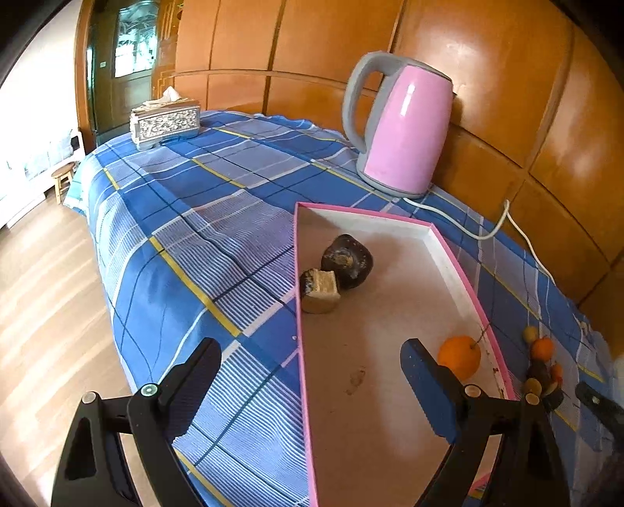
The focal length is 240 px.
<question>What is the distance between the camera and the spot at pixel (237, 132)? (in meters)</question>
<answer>The spot at pixel (237, 132) sits 0.510 m from the camera.</answer>
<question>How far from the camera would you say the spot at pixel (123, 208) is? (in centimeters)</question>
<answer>The distance between the lens and the spot at pixel (123, 208) is 25.8 cm.</answer>
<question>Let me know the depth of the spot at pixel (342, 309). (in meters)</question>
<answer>From the viewpoint of this photo, the spot at pixel (342, 309) is 0.208 m away.</answer>
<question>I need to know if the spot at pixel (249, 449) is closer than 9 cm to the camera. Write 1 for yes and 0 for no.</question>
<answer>0</answer>
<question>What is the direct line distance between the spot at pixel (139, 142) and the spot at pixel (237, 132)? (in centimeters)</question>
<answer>The distance separating the spot at pixel (139, 142) and the spot at pixel (237, 132) is roughly 24.8 cm.</answer>
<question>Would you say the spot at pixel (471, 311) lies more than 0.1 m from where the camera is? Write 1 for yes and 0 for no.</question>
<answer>1</answer>
